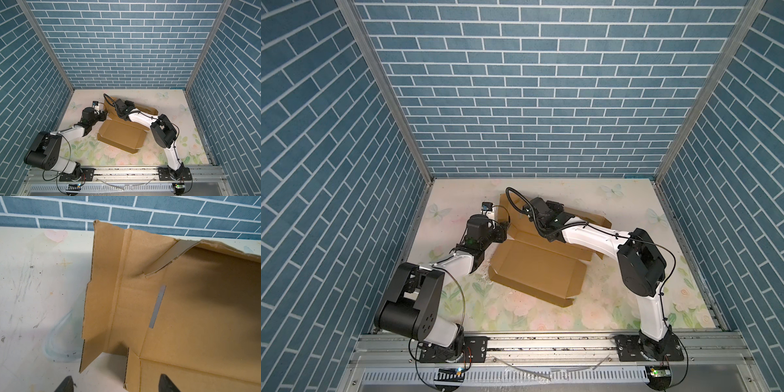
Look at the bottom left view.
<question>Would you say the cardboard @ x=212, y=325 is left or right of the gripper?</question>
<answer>right</answer>
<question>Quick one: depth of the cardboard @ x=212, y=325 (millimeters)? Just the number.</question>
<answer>183</answer>
